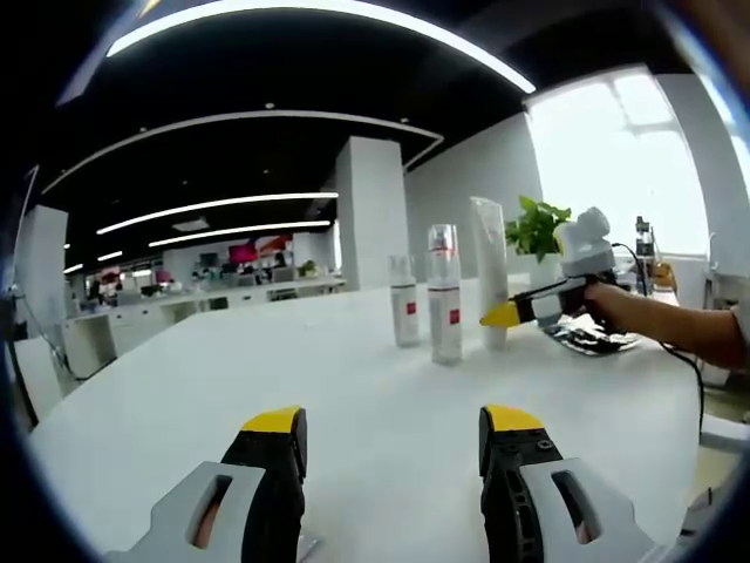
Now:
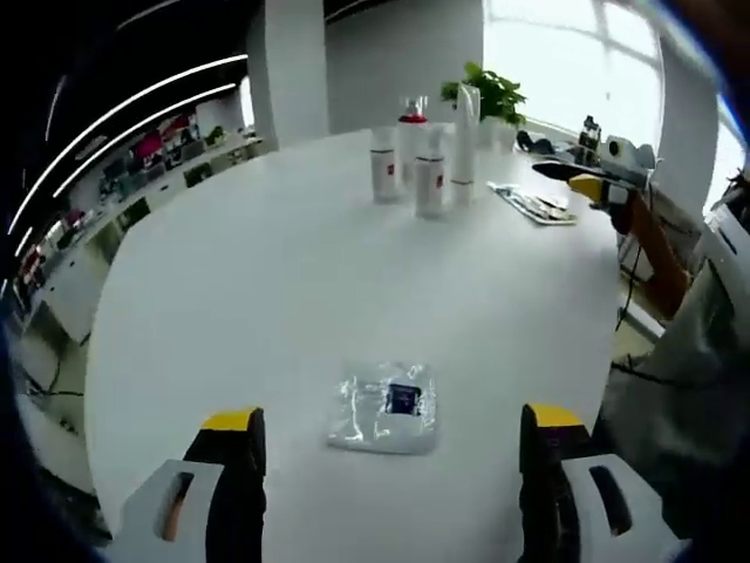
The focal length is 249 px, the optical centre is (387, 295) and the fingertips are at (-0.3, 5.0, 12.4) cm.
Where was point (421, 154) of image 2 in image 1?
[432, 284]
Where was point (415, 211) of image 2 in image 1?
[432, 356]
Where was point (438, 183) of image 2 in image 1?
[453, 319]
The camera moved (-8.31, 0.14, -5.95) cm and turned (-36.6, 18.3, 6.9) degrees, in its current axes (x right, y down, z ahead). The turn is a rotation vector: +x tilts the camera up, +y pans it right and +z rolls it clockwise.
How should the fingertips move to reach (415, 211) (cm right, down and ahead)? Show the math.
Same point in image 1: (432, 356)
Lens distortion: small
Without the rotation = (432, 356) rotated by (36.6, -18.3, -6.9) degrees = (346, 188)
Disparity in x = 346 − 415 = -69 px
Pixels from centre = 346 − 387 = -41 px
Depth = (focal length × move right − pixels from centre × move ahead) / disparity = (249 × (-8.31) − (-41) × (-5.95)) / (-69) = (-2069.19 − 243.95) / (-69) = -2313.14 / (-69) = 33.5 cm
Right of the camera ≈ 4.0 cm
Down from the camera ≈ -11.8 cm
From the fingertips = (right, down, depth) − fingertips = (4.0, -11.8, 33.5) − (-0.3, 5.0, 12.4) = (4.3, -16.8, 21.1) cm
Between the fingers? no
